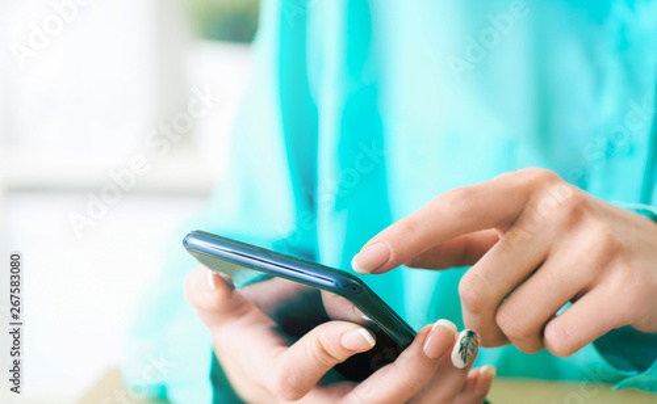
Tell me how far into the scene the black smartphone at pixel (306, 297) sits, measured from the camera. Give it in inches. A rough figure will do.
Approximately 13 in
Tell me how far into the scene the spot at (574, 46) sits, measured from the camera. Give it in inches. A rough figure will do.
Approximately 19 in
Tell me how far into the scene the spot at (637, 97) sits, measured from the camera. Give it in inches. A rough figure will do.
Approximately 19 in
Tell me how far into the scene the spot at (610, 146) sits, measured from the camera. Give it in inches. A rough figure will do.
Approximately 19 in
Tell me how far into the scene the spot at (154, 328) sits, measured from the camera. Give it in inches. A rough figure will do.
Approximately 19 in
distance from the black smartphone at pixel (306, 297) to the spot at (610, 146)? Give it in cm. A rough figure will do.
Approximately 24 cm
